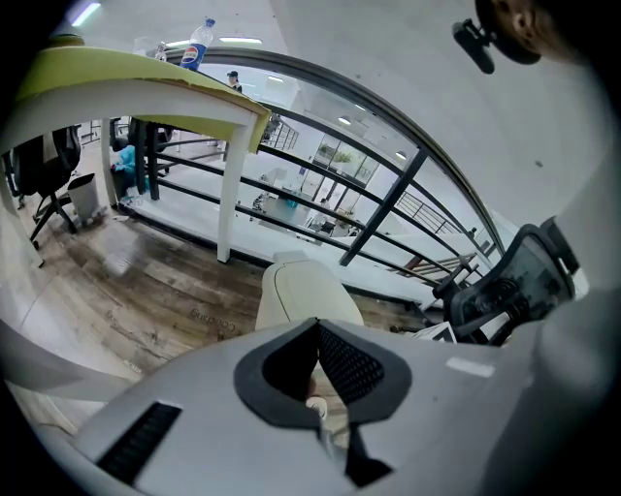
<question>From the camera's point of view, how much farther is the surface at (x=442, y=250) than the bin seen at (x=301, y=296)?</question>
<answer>87.8 inches</answer>
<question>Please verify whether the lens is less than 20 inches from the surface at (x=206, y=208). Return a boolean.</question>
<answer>false</answer>
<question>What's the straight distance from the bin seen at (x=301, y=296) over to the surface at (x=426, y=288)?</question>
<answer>62.6 inches</answer>
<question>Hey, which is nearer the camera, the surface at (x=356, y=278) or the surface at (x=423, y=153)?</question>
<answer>the surface at (x=423, y=153)</answer>
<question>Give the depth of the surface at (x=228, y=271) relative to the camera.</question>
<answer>28.5 inches</answer>
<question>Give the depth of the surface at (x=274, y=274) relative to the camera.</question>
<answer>14.4 inches</answer>
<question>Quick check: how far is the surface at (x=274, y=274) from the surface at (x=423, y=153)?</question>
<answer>33.3 inches</answer>
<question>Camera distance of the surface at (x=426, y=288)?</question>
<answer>50.8 inches</answer>
